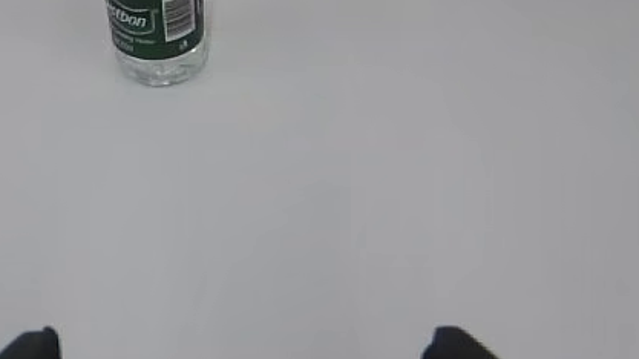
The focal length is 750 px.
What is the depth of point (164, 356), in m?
0.357
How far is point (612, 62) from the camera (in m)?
0.479
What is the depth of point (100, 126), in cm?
45.0
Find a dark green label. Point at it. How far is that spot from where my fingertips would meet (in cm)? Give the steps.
Where the fingertips would meet: pixel (233, 353), depth ≈ 12.1 cm
Dark green label: pixel (157, 23), depth ≈ 42.5 cm
Forward = object depth - fingertip depth = 42.5 - 12.1 = 30.4 cm
Right of the fingertips ≈ -4.6 cm
Down from the fingertips ≈ -12.2 cm
Straight-line distance = √(forward² + right² + down²) = √(30.4² + (-4.6)² + (-12.2)²) = 33.1 cm
